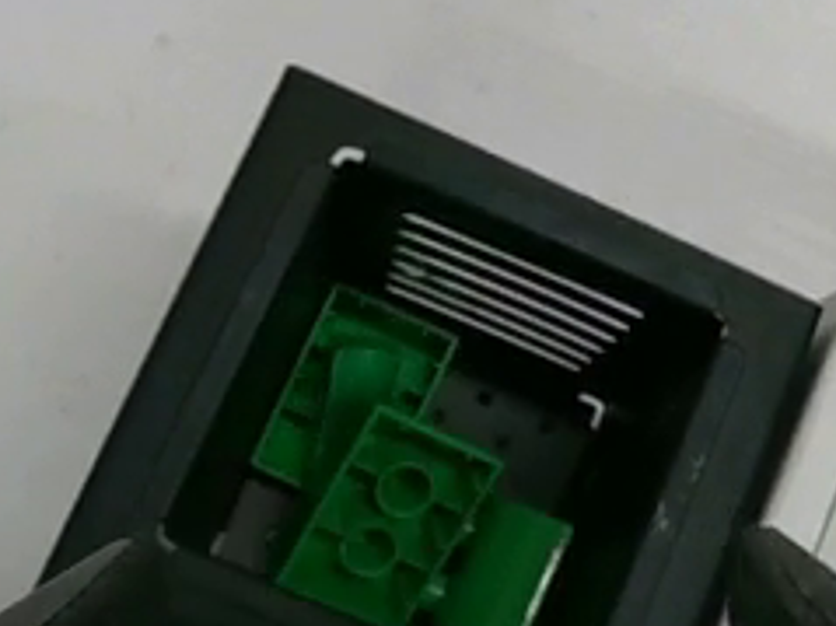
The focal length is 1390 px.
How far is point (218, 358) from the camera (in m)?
0.237
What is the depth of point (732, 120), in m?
0.395
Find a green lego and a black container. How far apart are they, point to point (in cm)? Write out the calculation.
Green lego: at (376, 543), depth ~ 30.8 cm
Black container: at (634, 375), depth ~ 30.8 cm
Offset in the image plane ~ 6.8 cm
Depth offset = 30.8 - 30.8 = 0.0 cm
Distance = sqrt(offset in the image plane**2 + depth offset**2) = sqrt(6.8**2 + 0.0**2) = 6.8 cm
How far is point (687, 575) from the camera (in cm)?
24.2
